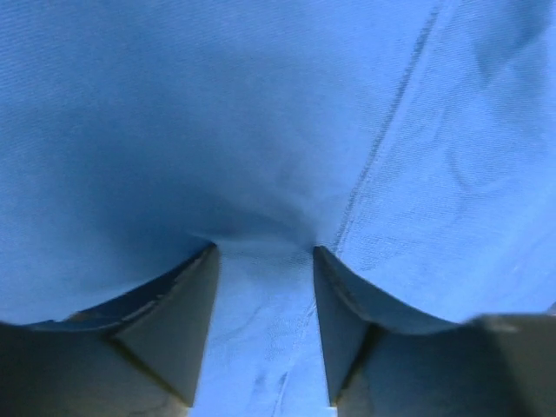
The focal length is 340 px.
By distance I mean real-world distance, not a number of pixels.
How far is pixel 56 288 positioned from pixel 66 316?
0.02 metres

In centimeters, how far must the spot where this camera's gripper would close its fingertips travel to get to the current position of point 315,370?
13.0

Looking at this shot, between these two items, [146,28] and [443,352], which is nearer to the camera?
[443,352]

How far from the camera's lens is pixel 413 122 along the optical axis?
0.14 meters

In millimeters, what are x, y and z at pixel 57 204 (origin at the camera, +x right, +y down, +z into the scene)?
(-72, -3, 111)

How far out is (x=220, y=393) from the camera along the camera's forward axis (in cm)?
21.4

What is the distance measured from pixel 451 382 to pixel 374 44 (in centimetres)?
10.9

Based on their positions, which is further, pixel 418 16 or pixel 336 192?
pixel 336 192

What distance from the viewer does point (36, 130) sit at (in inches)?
3.76

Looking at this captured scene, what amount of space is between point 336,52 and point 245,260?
0.09 meters

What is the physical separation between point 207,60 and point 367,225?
10.2 centimetres

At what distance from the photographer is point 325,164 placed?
0.14 m

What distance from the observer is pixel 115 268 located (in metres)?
0.14

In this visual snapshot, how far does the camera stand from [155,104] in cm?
10.4

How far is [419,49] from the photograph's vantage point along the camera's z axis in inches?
4.73

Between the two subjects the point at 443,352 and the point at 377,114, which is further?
the point at 377,114

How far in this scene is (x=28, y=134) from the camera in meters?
0.10

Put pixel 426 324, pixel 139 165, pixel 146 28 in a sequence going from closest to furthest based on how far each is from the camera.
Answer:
1. pixel 426 324
2. pixel 146 28
3. pixel 139 165

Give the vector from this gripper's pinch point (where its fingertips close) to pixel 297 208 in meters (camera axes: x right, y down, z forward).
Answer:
(0.014, -0.019, 0.000)

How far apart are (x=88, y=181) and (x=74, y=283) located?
1.89 inches

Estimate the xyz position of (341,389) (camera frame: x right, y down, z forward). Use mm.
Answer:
(16, 44, 83)

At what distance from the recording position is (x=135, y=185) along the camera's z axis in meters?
0.12

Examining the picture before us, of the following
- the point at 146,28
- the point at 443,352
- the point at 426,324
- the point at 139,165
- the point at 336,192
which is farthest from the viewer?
the point at 336,192

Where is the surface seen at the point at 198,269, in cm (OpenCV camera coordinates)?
(-2.6, 1.9, 11.6)

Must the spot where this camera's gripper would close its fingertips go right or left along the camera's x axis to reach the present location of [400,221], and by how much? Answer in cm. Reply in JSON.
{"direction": "right", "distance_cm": 6.6}

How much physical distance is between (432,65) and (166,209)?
0.11 meters

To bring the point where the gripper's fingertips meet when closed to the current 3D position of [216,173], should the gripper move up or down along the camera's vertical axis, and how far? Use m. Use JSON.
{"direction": "up", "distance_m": 0.032}
